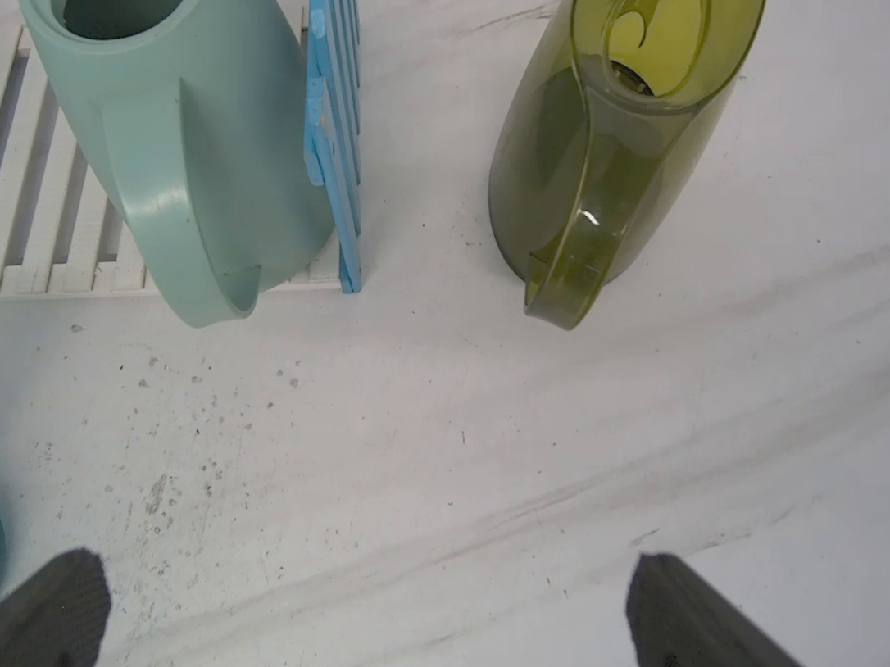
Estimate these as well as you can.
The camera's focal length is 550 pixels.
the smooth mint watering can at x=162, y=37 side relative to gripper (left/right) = left
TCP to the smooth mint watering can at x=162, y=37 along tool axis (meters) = 0.148
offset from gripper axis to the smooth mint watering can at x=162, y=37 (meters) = left: 0.077, up: 0.069
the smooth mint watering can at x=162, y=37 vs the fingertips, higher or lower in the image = higher
